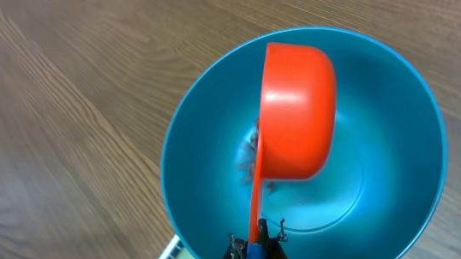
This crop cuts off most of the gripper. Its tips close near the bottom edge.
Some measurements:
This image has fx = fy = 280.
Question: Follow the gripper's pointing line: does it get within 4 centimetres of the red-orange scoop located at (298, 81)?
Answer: No

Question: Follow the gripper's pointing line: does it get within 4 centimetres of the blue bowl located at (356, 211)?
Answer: No

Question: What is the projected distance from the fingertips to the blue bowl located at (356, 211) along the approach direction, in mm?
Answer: 91 millimetres

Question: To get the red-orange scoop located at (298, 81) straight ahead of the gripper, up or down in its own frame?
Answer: Up

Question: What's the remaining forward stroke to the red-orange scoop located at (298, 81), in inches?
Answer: 1.3 inches

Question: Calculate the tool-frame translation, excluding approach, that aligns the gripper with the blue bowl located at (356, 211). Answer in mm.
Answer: Right: 65 millimetres, down: 48 millimetres

